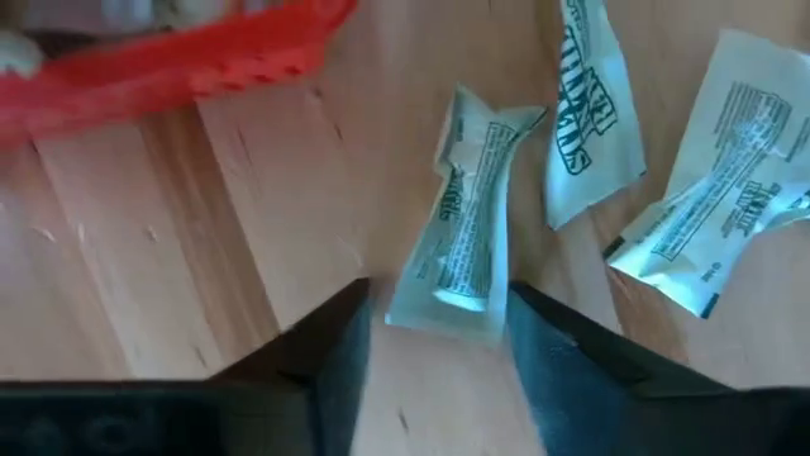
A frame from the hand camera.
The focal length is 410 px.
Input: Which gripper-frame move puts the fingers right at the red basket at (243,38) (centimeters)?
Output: 4.0 to the left, 6.3 up and 1.6 back
